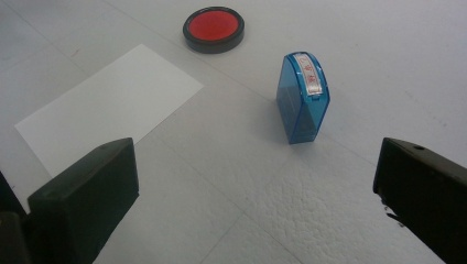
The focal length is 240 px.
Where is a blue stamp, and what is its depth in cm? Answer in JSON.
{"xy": [304, 98], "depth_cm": 15.4}
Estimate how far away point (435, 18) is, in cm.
26.6
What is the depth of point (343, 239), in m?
0.158
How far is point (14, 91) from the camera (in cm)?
24.9
